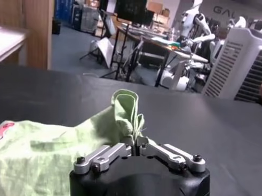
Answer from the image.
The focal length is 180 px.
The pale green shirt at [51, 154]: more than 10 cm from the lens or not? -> yes
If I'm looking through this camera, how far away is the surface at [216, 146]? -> The camera is 45.0 cm from the surface at [216, 146].
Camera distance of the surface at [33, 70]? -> That's 54.7 cm.
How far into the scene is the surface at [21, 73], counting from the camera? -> 51.3 cm.
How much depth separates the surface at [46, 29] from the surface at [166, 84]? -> The gap is 206.3 cm.
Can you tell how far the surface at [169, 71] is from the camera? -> Its depth is about 313.5 cm.
